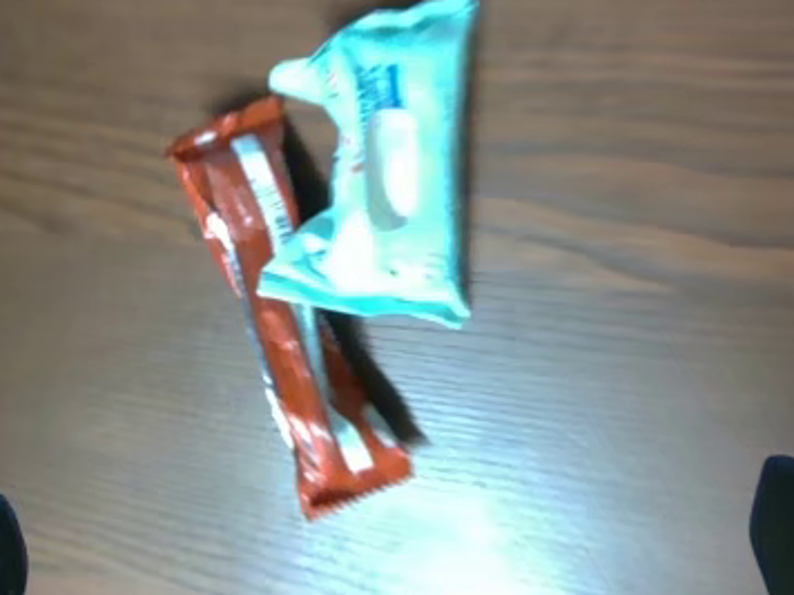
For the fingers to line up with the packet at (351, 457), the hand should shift 0.007 m left.
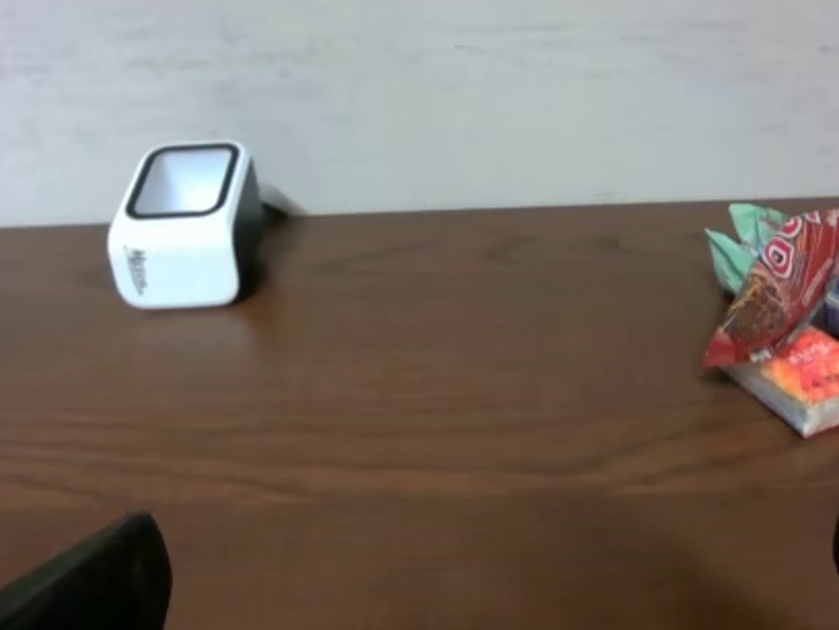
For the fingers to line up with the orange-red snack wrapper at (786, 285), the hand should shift 0.173 m right.
